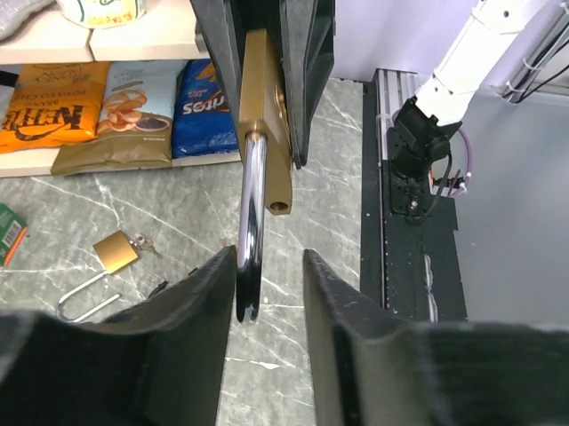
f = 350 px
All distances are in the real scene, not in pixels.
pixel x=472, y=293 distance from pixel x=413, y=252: 10.1 centimeters
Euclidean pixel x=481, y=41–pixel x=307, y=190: 31.8 centimeters
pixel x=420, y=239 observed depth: 55.7 centimeters
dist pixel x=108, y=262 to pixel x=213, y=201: 18.2 centimeters
